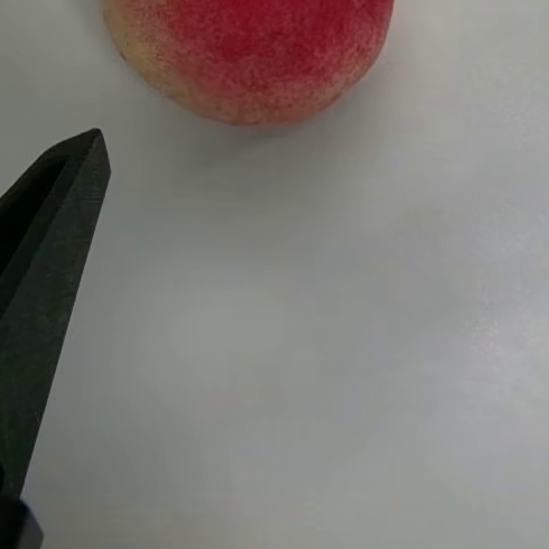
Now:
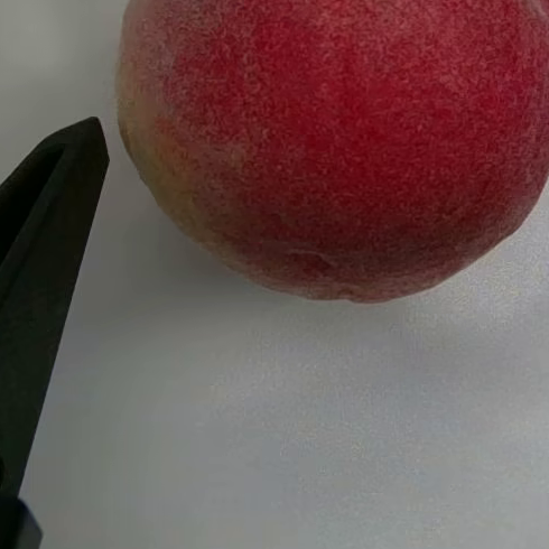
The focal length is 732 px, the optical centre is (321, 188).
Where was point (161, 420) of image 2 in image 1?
[148, 265]
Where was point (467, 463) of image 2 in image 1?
[384, 310]
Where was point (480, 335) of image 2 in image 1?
[393, 208]
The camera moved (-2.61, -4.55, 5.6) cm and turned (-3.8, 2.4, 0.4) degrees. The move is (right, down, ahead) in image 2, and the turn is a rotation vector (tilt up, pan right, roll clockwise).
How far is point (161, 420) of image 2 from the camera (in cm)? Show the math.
Same point in image 1: (148, 265)
Lens distortion: small
With the camera's turn undone = (148, 265) rotated by (3.8, -2.4, -0.4) degrees = (117, 218)
Shift in y = 218 − 420 = -202 px
Pixels from centre = 218 − 188 = 30 px
Depth = (focal length × move down − pixels from centre × move ahead) ÷ shift = (732 × (-4.55) − 30 × 5.6) ÷ (-202) = (-3330.6 − 168) ÷ (-202) = -3498.6 ÷ (-202) = 17.3 cm
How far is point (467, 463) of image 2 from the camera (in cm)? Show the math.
Same point in image 1: (384, 310)
Lens distortion: small
With the camera's turn undone = (384, 310) rotated by (3.8, -2.4, -0.4) degrees = (353, 260)
Shift in y = 260 − 463 = -203 px
Pixels from centre = 260 − 188 = 72 px
Depth = (focal length × move down − pixels from centre × move ahead) ÷ shift = (732 × (-4.55) − 72 × 5.6) ÷ (-203) = (-3330.6 − 403.2) ÷ (-203) = -3733.8 ÷ (-203) = 18.4 cm
